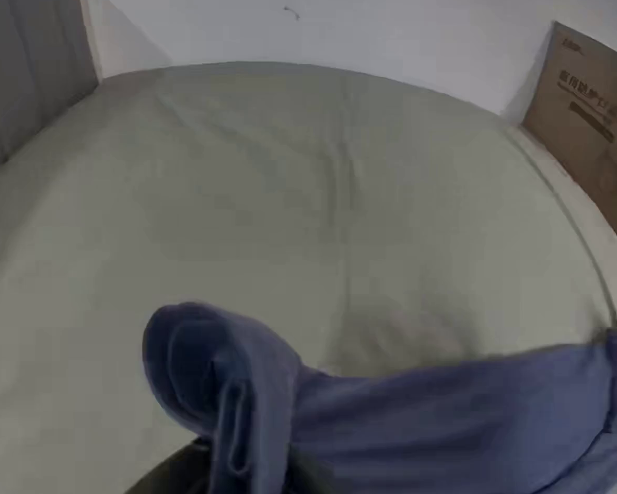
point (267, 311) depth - 8.7 inches.
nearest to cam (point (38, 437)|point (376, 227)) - Point (38, 437).
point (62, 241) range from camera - 9.4 inches.
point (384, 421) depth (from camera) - 6.8 inches.
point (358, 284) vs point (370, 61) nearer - Point (358, 284).
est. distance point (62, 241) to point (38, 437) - 8.1 inches.
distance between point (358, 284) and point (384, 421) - 4.5 inches.
